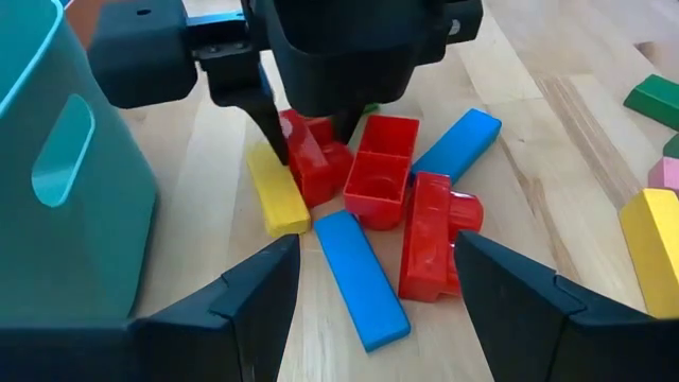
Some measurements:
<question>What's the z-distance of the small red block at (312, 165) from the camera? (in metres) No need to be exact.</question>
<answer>Roughly 0.21 m from the viewpoint.</answer>
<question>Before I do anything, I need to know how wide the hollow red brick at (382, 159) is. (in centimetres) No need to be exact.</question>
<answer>I'd estimate 3 cm.</answer>
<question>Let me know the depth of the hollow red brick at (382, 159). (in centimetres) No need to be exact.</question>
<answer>19 cm from the camera.</answer>
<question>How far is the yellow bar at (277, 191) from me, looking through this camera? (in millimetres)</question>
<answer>About 217 mm from the camera.</answer>
